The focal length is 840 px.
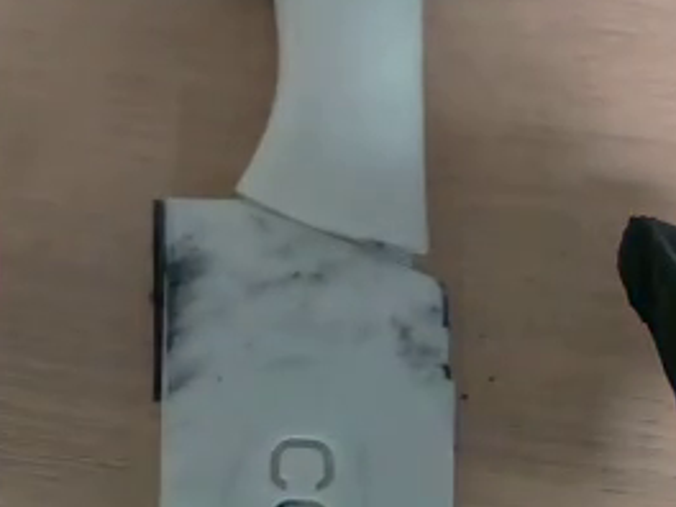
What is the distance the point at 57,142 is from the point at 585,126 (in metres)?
0.093

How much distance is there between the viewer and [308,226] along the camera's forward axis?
0.125 meters

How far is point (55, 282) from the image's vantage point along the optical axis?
0.450 ft

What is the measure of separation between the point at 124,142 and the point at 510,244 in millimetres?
69

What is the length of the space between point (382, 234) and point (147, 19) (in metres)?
0.060

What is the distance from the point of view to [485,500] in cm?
13.9

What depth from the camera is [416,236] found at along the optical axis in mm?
131

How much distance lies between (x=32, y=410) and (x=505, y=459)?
0.079 meters

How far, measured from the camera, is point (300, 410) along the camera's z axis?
0.394ft

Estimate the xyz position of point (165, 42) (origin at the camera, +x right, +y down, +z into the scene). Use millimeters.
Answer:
(-31, -38, 146)

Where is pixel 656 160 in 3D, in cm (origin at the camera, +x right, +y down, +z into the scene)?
(5.5, -1.6, 15.2)

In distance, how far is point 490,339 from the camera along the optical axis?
14.4 cm

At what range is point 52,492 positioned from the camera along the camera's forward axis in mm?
132

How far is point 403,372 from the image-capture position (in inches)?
4.87

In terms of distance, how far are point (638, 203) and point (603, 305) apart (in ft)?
0.064

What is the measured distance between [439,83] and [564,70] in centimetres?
2.3

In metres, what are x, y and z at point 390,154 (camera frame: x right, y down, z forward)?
(0.008, -0.015, 0.130)

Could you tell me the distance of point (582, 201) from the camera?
0.490 ft
